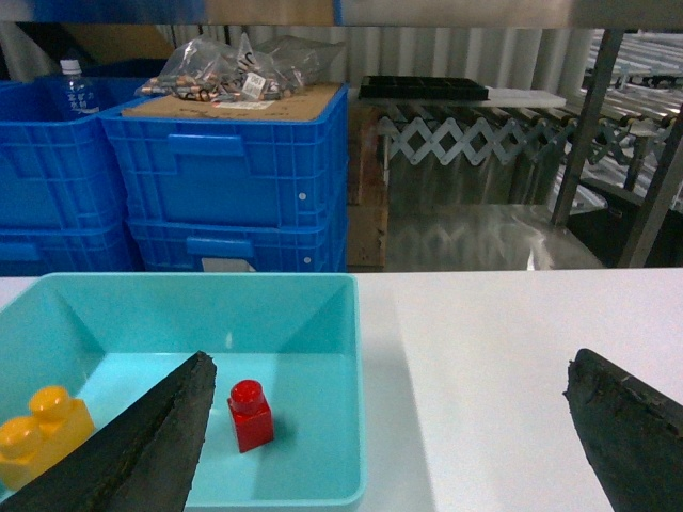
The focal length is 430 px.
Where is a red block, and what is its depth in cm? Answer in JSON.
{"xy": [249, 417], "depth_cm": 35.4}
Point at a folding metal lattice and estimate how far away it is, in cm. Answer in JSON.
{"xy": [471, 140], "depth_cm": 151.6}
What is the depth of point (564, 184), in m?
1.35
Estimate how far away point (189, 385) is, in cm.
8.3
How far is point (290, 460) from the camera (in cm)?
36.2
